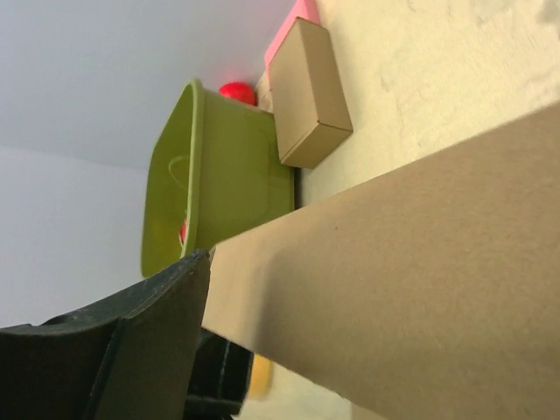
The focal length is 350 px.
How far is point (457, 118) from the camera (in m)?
0.294
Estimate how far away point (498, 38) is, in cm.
26.9
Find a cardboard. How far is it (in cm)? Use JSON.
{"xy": [311, 115], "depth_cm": 40.3}
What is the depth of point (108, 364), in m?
0.067
